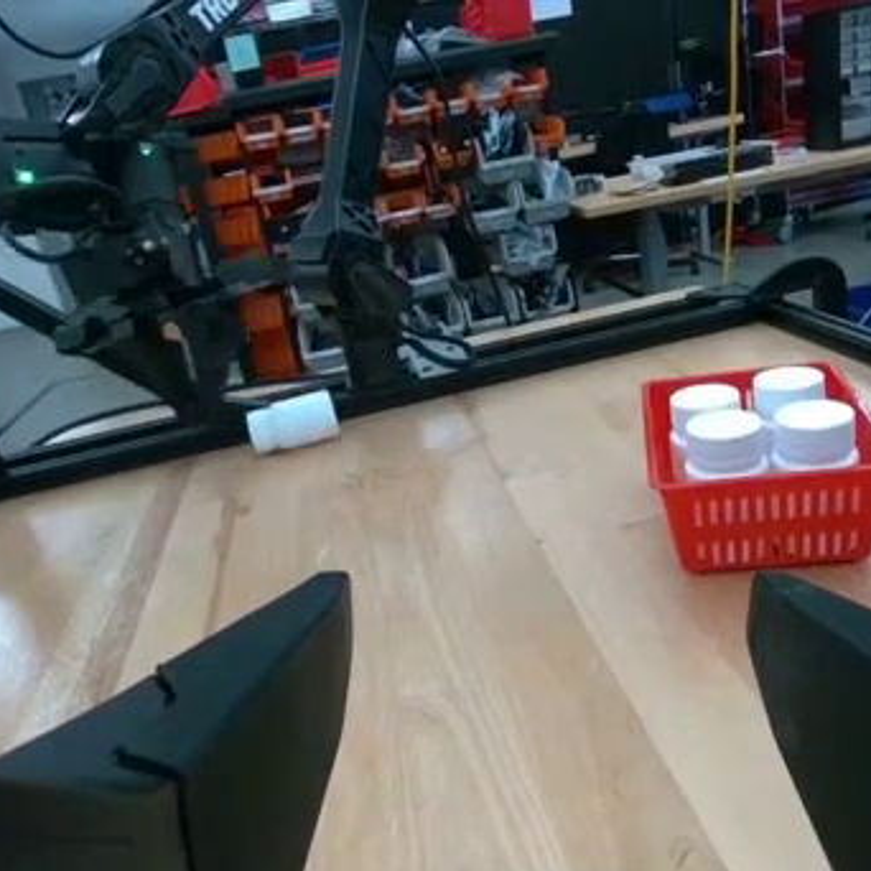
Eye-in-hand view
(1) How far into the scene is the basket at pixel 778,520, counting from the camera?
Options: 27 inches | 15 inches
Solution: 15 inches
(2) what's the side-to-side gap from the fingers to the basket at pixel 778,520
Options: right by 5 inches | left by 5 inches
Solution: right by 5 inches
